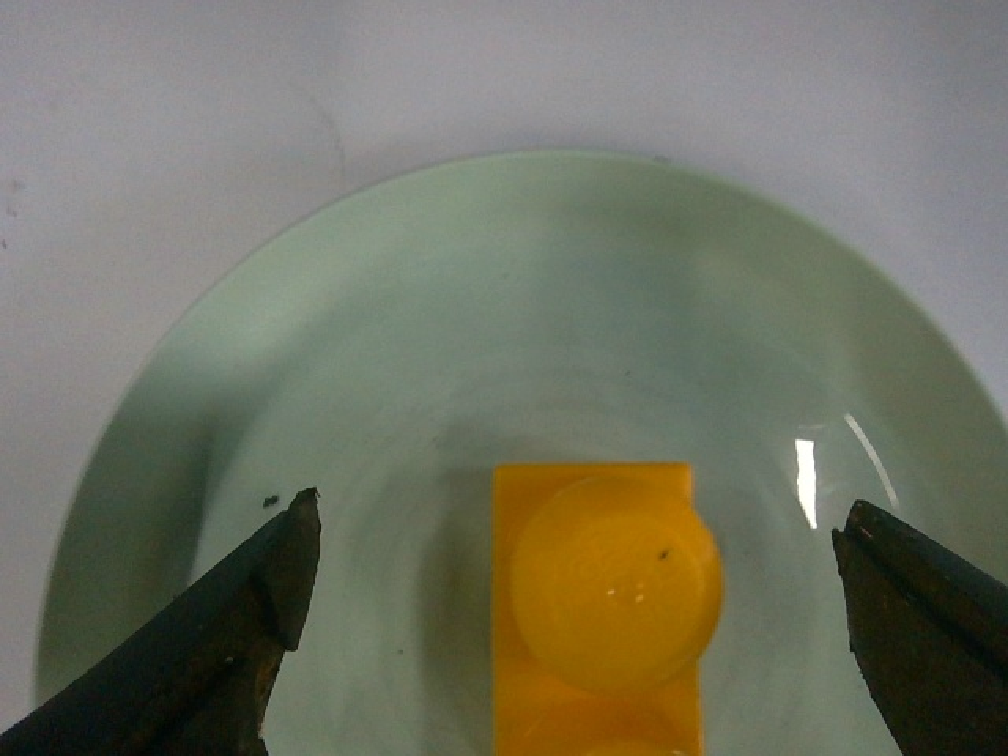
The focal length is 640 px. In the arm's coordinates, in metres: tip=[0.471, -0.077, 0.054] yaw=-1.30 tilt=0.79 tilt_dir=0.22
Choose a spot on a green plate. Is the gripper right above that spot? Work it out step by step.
Green plate: at (474, 268)
Where the gripper would land: (573, 537)
Error right in the picture: about -0.016 m
Error up in the picture: about 0.056 m
Picture right, in the arm's axes = (cos(yaw), sin(yaw)) = (cos(-1.30), sin(-1.30)) = (0.267, -0.964)
Picture up, in the arm's axes = (-sin(yaw), cos(yaw)) = (0.964, 0.267)
Move = error right * picture right + error up * picture up = -0.016 * (0.267, -0.964) + 0.056 * (0.964, 0.267) = (0.050, 0.030) m
Target = tip + move = (0.471, -0.077) + (0.050, 0.030) = (0.521, -0.047) m
Distance to move = sqrt(0.050^2 + 0.030^2) = 0.058 m
Lined up (within 0.02 m)? 0.058 >= 0.02, so no
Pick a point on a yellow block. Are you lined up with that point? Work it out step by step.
Yellow block: at (607, 599)
Where the gripper would land: (573, 537)
Error right in the picture: about 0.002 m
Error up in the picture: about -0.008 m
Picture right, in the arm's axes = (cos(yaw), sin(yaw)) = (cos(-1.30), sin(-1.30)) = (0.267, -0.964)
Picture up, in the arm's axes = (-sin(yaw), cos(yaw)) = (0.964, 0.267)
Move = error right * picture right + error up * picture up = 0.002 * (0.267, -0.964) + (-0.008) * (0.964, 0.267) = (-0.007, -0.004) m
Target = tip + move = (0.471, -0.077) + (-0.007, -0.004) = (0.464, -0.081) m
Distance to move = sqrt((-0.007)^2 + (-0.004)^2) = 0.008 m
Lined up (within 0.02 m)? 0.008 < 0.02, so yes
